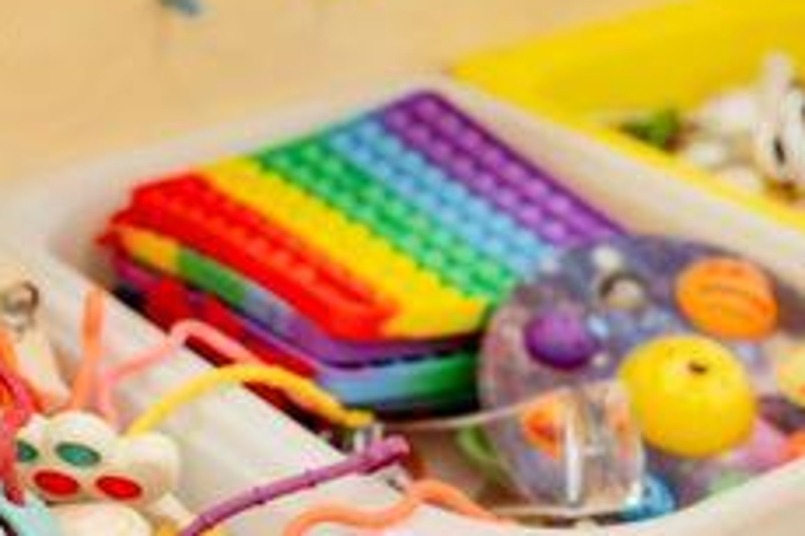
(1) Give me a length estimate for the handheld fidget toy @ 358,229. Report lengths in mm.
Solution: about 193 mm
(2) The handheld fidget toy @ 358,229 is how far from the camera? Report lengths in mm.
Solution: about 1192 mm
